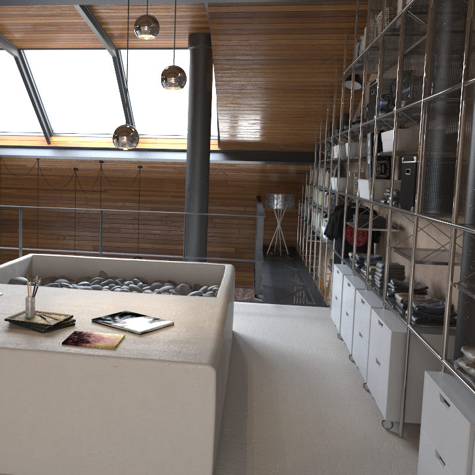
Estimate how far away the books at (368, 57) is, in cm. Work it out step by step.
Edges: (377, 43), (356, 68)
Actual size ≈ 29.2 cm
Size in the image = √((377 − 356)² + (68 − 43)²) = 33 px
Focal length ≈ 580 px
Distance = focal length × actual size / size in the image = 580 × 29.2 / 33 = 513.2 cm
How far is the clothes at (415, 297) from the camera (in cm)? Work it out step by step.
Edges: (395, 298), (437, 299)
Actual size ≈ 24.2 cm
Size in the image = √((437 − 395)² + (299 − 298)²) = 42 px
Distance = focal length × actual size / size in the image = 580 × 24.2 / 42 = 334.2 cm
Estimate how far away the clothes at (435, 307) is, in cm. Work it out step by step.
Edges: (413, 309), (453, 305)
Actual size ≈ 21.6 cm
Size in the image = √((453 − 413)² + (309 − 305)²) = 40 px
Distance = focal length × actual size / size in the image = 580 × 21.6 / 40 = 313.2 cm
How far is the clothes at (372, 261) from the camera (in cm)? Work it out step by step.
Edges: (355, 260), (382, 259)
Actual size ≈ 22.3 cm
Size in the image = √((382 − 355)² + (260 − 259)²) = 27 px
Distance = focal length × actual size / size in the image = 580 × 22.3 / 27 = 479.0 cm
